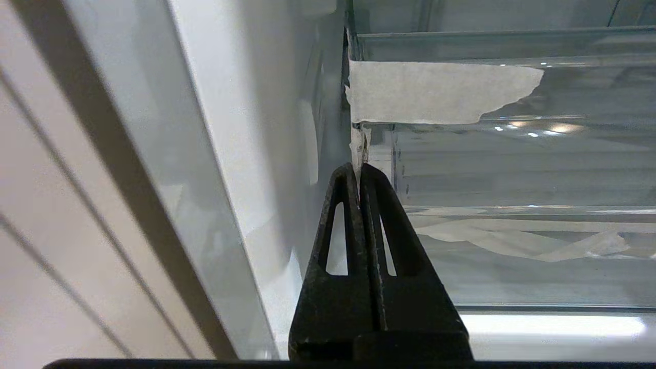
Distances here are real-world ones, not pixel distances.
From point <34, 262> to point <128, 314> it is 0.06 m.
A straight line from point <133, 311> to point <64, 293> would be 0.03 m long.
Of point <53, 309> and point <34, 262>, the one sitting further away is point <53, 309>.
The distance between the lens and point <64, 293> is 0.16 m.
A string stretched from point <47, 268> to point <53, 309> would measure 0.04 m.
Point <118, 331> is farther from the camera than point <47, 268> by 0.04 m.
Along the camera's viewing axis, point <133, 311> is 0.18 m out.
